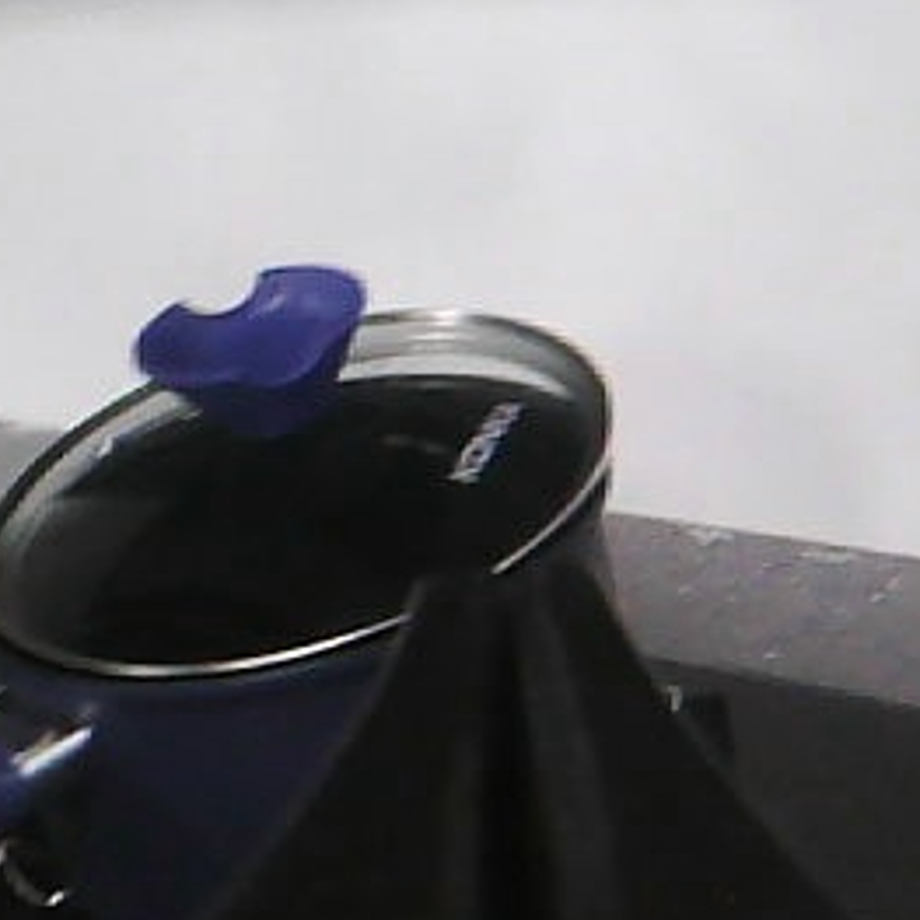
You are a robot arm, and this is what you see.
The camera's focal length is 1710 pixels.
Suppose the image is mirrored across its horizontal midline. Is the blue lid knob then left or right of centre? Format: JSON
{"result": "left"}

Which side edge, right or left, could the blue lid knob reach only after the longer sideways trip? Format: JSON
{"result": "right"}

